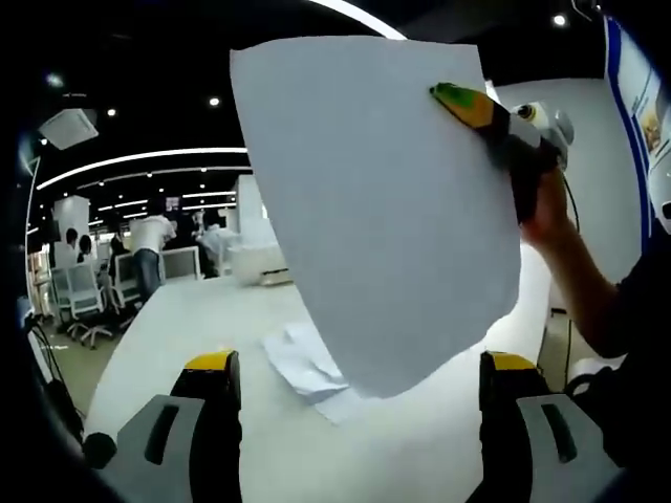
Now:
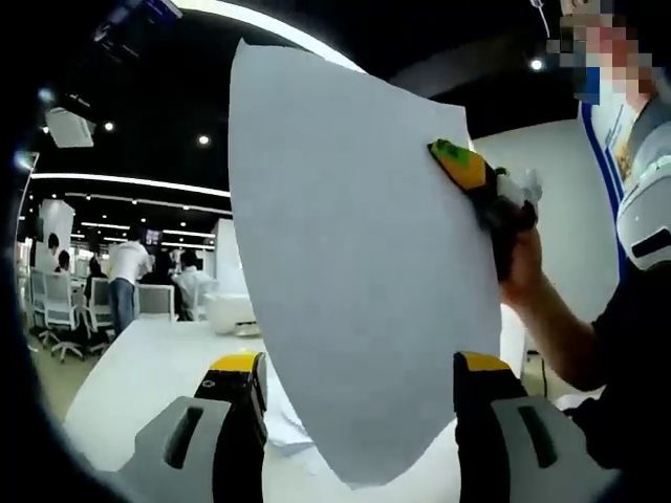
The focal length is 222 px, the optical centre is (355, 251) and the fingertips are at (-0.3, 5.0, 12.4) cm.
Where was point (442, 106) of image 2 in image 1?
[451, 46]
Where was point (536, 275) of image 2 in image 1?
[560, 221]
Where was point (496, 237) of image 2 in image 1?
[514, 175]
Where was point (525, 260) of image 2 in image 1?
[548, 204]
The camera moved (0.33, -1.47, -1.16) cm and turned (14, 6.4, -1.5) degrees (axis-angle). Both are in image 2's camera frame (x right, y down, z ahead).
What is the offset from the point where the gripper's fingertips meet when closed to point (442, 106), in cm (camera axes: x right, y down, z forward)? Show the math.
Match in image 1: (451, 46)
Lens distortion: too large to triangulate
Depth ~ 16.0 cm
Right of the camera ~ 8.0 cm
Down from the camera ~ -13.4 cm
Offset = (right, down, depth) - fingertips = (8.0, -13.4, 16.0) - (-0.3, 5.0, 12.4) = (8.3, -18.4, 3.6) cm
If I closed now, would that point be between the fingertips? no
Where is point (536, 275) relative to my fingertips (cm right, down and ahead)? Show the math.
Match in image 1: (560, 221)
Lens distortion: too large to triangulate
Depth ~ 19.5 cm
Right of the camera ~ 21.2 cm
Down from the camera ~ 2.7 cm
Offset = (right, down, depth) - fingertips = (21.2, 2.7, 19.5) - (-0.3, 5.0, 12.4) = (21.5, -2.3, 7.1) cm
If I closed now, would that point be between the fingertips? no
